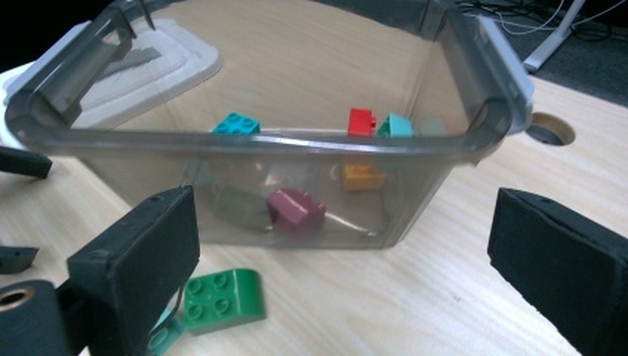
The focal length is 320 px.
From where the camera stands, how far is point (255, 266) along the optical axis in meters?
0.24

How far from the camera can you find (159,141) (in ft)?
0.45

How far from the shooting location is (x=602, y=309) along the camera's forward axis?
61 millimetres

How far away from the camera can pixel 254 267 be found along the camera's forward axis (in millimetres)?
237

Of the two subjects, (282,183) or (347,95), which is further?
(347,95)

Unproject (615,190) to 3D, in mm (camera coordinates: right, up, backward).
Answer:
(260, -11, -276)

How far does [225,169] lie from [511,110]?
13.7 centimetres

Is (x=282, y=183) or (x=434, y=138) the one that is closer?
(x=434, y=138)

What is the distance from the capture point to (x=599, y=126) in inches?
12.83

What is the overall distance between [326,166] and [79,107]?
0.15 metres

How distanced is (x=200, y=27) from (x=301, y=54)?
0.08 m

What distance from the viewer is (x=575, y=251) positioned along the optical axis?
6.6 centimetres

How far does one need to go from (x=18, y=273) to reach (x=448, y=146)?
1.001 feet

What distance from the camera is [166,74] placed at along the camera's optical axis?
265 mm

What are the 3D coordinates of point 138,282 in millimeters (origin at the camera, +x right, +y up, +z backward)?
(-34, -21, -63)

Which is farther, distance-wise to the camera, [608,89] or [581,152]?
[608,89]

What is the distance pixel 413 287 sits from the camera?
0.23 meters

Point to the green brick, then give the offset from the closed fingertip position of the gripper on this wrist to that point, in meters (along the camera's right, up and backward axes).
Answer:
[222,297], offset (-0.066, -0.069, -0.090)

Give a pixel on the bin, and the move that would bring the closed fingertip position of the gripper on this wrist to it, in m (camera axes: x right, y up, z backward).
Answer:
(486, 117), offset (0.068, 0.033, -0.030)
